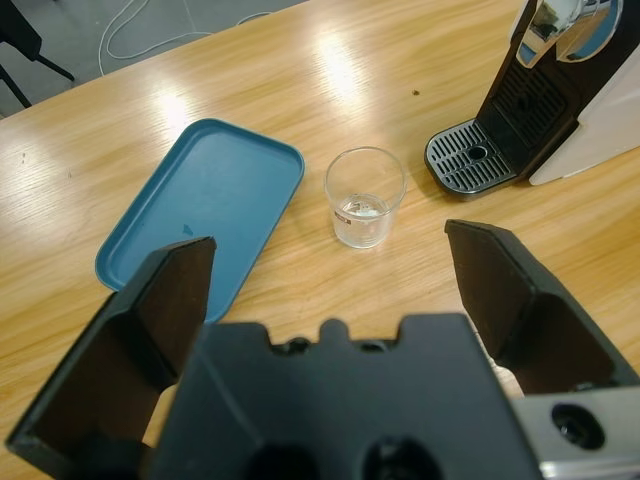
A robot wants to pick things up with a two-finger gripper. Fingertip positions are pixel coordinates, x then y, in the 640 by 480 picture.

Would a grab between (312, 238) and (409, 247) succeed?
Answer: No

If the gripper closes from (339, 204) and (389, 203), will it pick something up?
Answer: No

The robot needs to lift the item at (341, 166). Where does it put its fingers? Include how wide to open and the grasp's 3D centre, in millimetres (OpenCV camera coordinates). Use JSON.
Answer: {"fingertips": [[318, 190], [412, 196]], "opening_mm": 90, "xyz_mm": [36, -63, 283]}

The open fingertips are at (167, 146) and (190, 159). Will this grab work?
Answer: Yes

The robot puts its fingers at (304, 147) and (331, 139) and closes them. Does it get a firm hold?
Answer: No

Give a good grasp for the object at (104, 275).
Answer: [[254, 236], [277, 246]]

